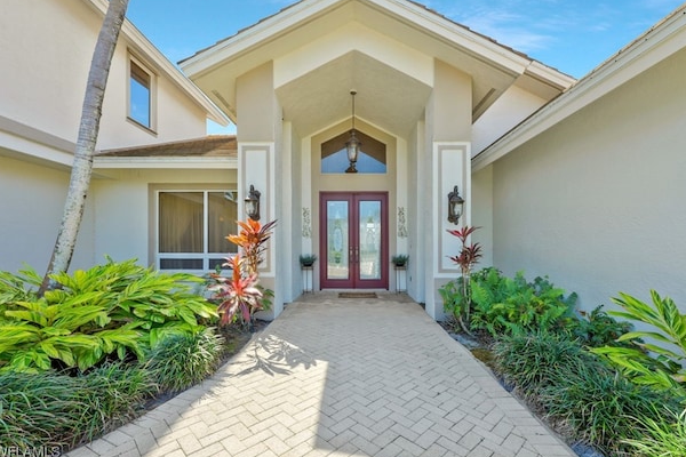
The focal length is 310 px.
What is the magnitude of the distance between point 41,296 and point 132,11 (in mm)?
7733

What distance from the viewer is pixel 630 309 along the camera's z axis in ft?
9.19

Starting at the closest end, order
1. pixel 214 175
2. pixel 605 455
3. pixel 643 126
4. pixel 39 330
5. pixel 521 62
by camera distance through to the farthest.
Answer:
pixel 605 455 < pixel 39 330 < pixel 643 126 < pixel 521 62 < pixel 214 175

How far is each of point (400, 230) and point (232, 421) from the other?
21.2ft

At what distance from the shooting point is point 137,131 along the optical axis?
904 cm

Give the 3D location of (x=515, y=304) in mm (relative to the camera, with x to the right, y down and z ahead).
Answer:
(2520, 1103, 4539)

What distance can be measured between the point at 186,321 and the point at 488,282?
4654 millimetres

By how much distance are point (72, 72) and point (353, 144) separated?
653 cm

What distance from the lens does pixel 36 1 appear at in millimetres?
6136

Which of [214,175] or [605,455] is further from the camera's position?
[214,175]

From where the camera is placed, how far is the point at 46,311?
10.4ft

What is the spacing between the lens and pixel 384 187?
8615mm

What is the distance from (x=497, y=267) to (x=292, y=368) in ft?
18.3

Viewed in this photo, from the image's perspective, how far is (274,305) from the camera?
5.75 meters

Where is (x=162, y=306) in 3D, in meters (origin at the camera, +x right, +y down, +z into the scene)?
(-2.26, 0.98, 3.99)

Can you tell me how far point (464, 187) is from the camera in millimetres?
5761

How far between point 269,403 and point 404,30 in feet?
19.3

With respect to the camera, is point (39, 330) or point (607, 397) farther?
point (39, 330)

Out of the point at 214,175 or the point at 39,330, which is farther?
the point at 214,175

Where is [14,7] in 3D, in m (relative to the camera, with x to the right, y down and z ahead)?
(-6.04, -4.08, 5.75)

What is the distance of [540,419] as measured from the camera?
8.99ft

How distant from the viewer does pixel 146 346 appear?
3540 millimetres

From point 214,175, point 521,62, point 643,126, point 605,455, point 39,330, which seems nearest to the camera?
point 605,455
